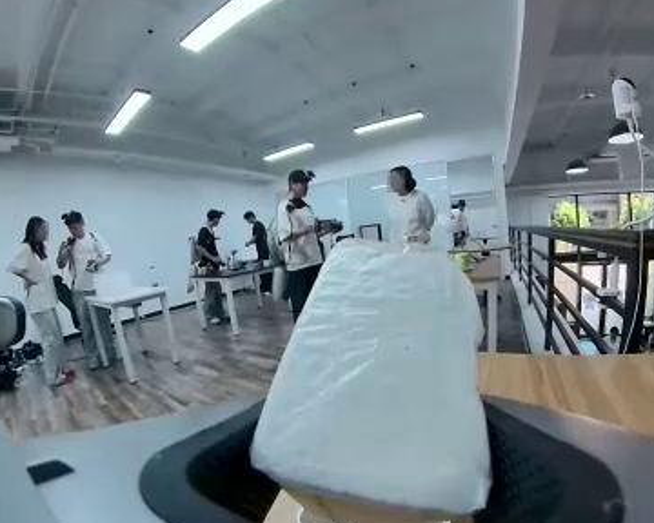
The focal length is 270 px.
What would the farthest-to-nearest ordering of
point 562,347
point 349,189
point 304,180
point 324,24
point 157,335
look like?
point 349,189 → point 157,335 → point 324,24 → point 304,180 → point 562,347

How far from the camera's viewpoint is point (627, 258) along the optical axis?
1.511ft

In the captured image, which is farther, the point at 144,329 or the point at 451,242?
the point at 451,242

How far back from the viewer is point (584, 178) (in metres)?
3.965

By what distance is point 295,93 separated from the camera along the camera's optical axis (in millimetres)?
4444

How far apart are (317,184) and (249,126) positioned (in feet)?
6.345

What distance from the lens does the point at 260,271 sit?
11.752 ft

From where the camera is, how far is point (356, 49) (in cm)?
327.3

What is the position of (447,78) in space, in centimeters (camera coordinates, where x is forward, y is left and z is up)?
(378.5, -189.9, 308.0)

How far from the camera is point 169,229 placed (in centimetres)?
501.7

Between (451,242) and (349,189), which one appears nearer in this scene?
(451,242)

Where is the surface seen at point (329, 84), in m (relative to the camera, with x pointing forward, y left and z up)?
(4.189, 0.039, 2.969)

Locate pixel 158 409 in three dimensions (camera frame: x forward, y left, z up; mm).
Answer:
(1780, 1269, -1064)

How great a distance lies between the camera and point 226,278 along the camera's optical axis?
3.314 metres

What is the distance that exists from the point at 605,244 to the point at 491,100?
4820 millimetres

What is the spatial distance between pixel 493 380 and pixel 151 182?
589.3 cm

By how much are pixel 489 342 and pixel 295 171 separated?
2.042 m

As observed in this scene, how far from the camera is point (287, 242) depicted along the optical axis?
239.5 centimetres

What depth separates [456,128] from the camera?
14.204ft

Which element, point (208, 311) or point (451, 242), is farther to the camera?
point (451, 242)

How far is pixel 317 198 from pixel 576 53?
17.257ft

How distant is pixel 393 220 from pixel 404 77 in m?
3.038

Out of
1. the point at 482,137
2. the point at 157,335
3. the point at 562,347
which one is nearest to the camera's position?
the point at 562,347
